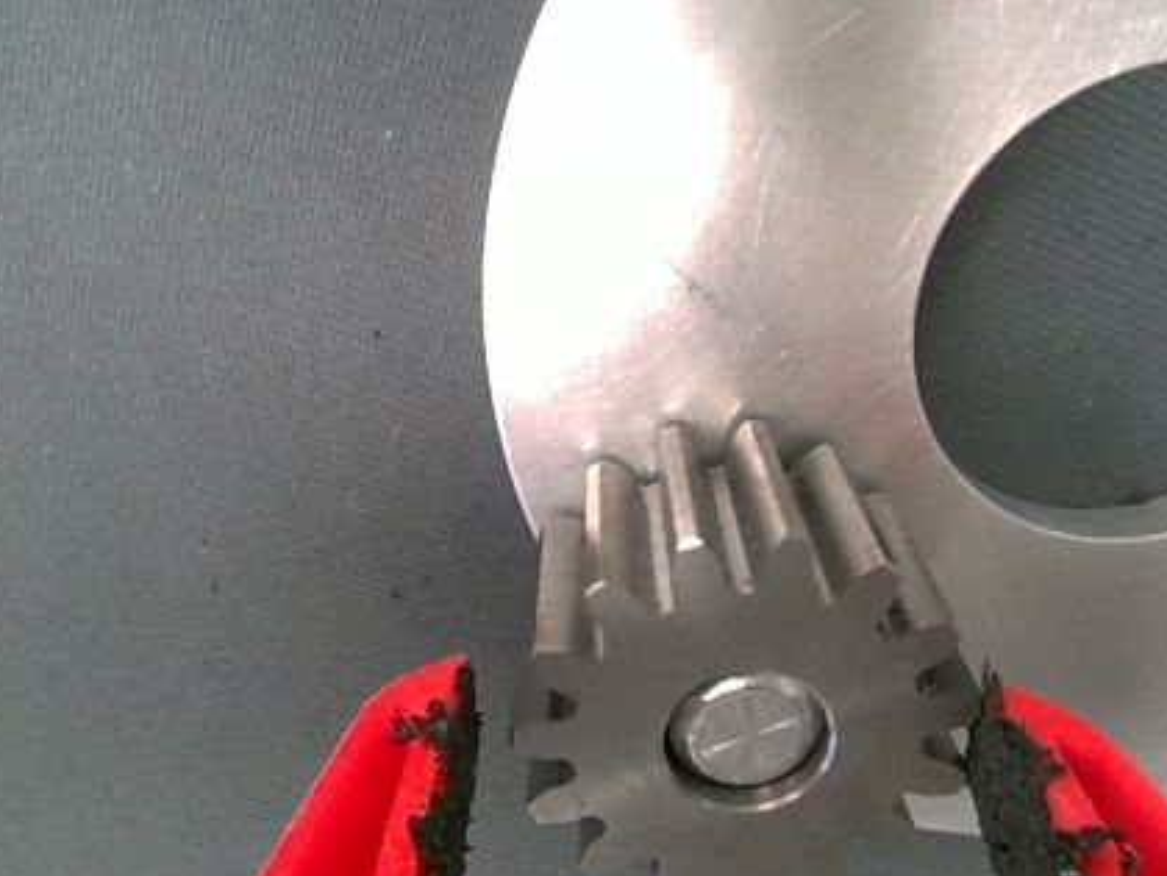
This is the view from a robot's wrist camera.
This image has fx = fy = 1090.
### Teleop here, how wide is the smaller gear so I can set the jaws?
37mm

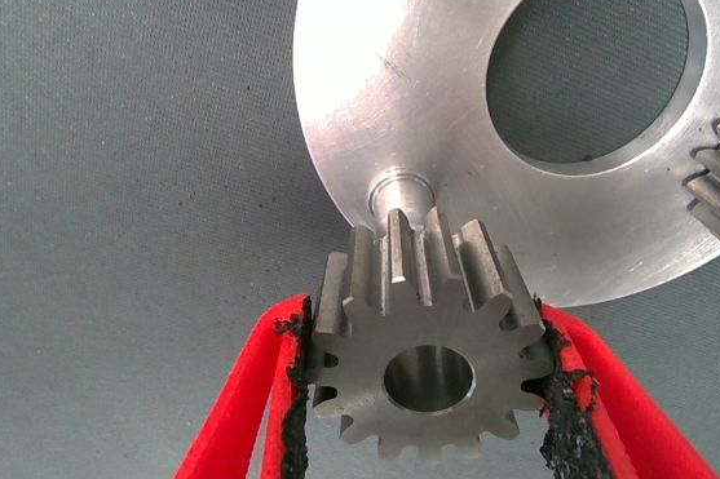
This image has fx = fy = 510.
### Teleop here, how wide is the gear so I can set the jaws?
39mm

